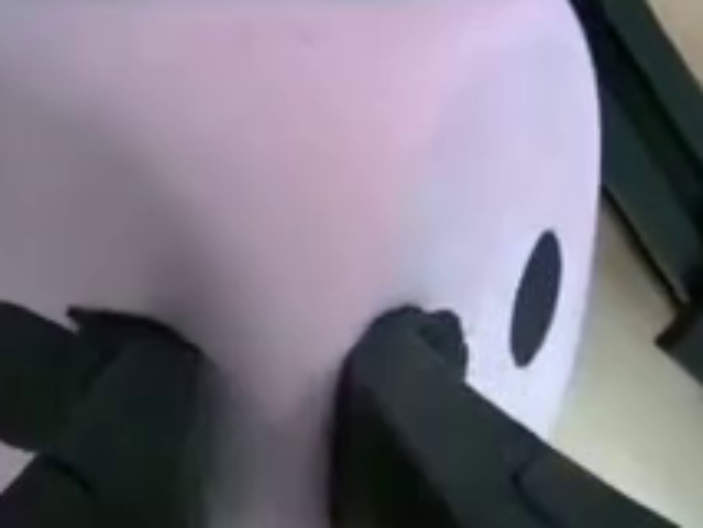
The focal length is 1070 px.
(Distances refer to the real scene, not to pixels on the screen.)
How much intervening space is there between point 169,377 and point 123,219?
18 millimetres

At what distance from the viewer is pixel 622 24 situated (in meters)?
0.168

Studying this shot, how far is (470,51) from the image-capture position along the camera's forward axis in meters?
0.108

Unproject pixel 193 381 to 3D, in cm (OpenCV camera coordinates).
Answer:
(-1.3, 1.0, 8.9)

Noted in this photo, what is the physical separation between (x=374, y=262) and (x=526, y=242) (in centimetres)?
3.3

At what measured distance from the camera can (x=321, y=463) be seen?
10.1 centimetres

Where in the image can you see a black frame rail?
(651, 120)

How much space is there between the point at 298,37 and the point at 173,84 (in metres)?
0.012

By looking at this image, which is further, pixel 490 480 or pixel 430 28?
pixel 430 28

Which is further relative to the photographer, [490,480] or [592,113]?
[592,113]

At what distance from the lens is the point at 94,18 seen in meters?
0.099

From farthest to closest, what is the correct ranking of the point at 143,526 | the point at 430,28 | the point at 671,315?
the point at 671,315
the point at 430,28
the point at 143,526

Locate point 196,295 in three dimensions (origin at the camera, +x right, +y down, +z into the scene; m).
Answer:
(-0.014, 0.003, 0.097)

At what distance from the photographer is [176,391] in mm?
86

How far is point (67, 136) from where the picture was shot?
99 mm

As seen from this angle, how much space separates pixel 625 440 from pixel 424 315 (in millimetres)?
122

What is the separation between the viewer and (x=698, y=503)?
223 millimetres

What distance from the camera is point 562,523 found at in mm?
68
